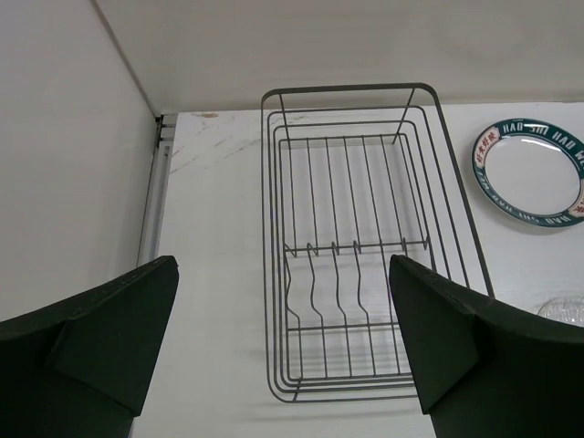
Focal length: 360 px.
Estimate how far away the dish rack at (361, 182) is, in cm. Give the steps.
True size ≈ 31.3 cm
Edge pixels: (264, 245), (478, 239)
Size in pixels = √((478 - 264)² + (245 - 239)²) = 214 px
Distance = focal length × true size / size in pixels = 360 × 31.3 / 214 = 52.7 cm
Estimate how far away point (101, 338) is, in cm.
9.3
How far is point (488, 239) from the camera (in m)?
0.53
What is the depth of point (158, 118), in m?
0.65
